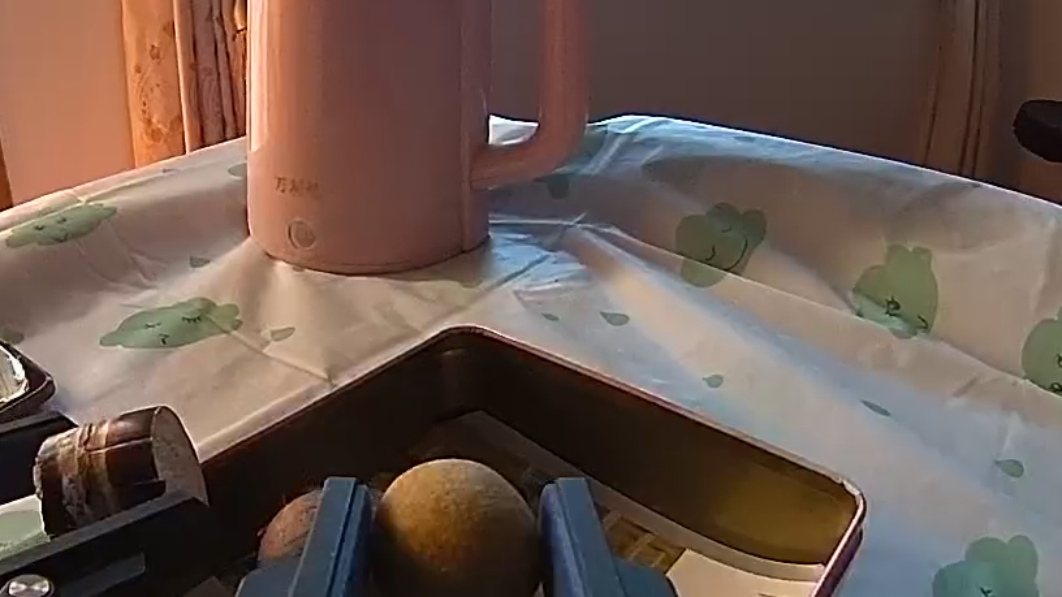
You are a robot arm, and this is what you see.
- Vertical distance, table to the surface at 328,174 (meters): 0.048
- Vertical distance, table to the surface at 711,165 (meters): 0.041
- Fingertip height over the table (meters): 0.090
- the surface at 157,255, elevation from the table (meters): 0.000
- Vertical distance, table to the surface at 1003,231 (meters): 0.045
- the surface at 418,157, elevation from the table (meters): 0.053
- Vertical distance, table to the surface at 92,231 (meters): 0.023
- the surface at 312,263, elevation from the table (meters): 0.000
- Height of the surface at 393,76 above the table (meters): 0.096
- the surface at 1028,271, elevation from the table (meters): 0.035
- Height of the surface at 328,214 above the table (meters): 0.027
